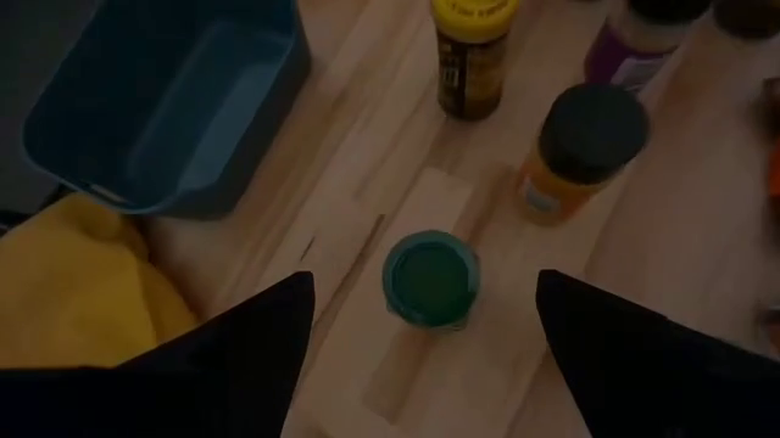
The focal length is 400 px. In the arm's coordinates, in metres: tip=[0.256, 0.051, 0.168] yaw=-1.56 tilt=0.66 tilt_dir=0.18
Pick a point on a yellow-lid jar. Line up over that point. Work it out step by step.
Yellow-lid jar: pixel (471, 49)
Where the gripper would land: (437, 311)
Offset right in the picture ≈ 0.025 m
Offset up in the picture ≈ 0.147 m
Picture right, in the arm's axes = (cos(yaw), sin(yaw)) = (cos(-1.56), sin(-1.56)) = (0.011, -1.000)
Picture up, in the arm's axes = (-sin(yaw), cos(yaw)) = (1.000, 0.011)
Move = offset right × picture right + offset up × picture up = 0.025 × (0.011, -1.000) + 0.147 × (1.000, 0.011) = (0.147, -0.023) m
Goal = tip + move = (0.256, 0.051) + (0.147, -0.023) = (0.403, 0.028) m
Distance to move = √(0.147² + (-0.023)²) = 0.149 m
Lined up already (within 0.02 m)? 0.149 ≥ 0.02, so no
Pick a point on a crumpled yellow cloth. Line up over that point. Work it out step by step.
Crumpled yellow cloth: pixel (73, 292)
Where the gripper would land: (437, 311)
Offset right in the picture ≈ -0.263 m
Offset up in the picture ≈ 0.022 m
Picture right, in the arm's axes = (cos(yaw), sin(yaw)) = (cos(-1.56), sin(-1.56)) = (0.011, -1.000)
Picture up, in the arm's axes = (-sin(yaw), cos(yaw)) = (1.000, 0.011)
Move = offset right × picture right + offset up × picture up = -0.263 × (0.011, -1.000) + 0.022 × (1.000, 0.011) = (0.019, 0.263) m
Goal = tip + move = (0.256, 0.051) + (0.019, 0.263) = (0.275, 0.314) m
Distance to move = √(0.019² + 0.263²) = 0.264 m
Lined up already (within 0.02 m)? 0.264 ≥ 0.02, so no
